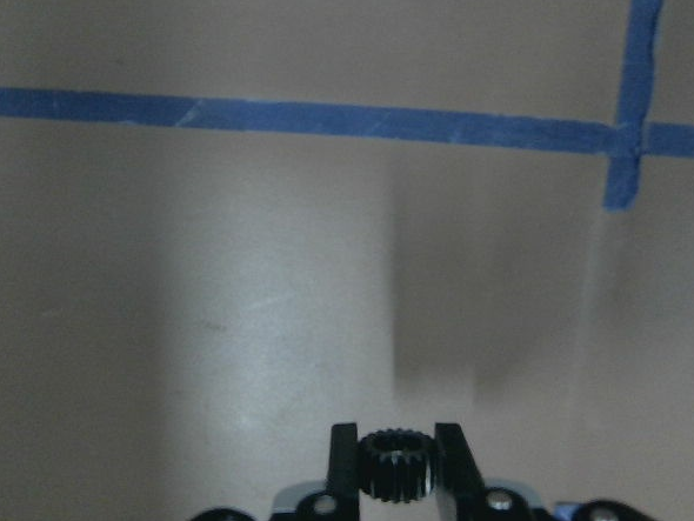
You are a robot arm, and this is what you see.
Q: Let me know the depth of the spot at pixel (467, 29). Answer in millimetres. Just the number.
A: 161
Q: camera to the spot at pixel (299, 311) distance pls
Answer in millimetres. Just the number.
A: 180
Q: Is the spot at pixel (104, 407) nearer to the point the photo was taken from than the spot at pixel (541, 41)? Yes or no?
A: No
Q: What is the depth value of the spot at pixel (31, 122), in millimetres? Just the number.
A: 182
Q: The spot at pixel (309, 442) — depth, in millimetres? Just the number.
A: 186
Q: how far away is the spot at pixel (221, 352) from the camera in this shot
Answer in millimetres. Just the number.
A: 185
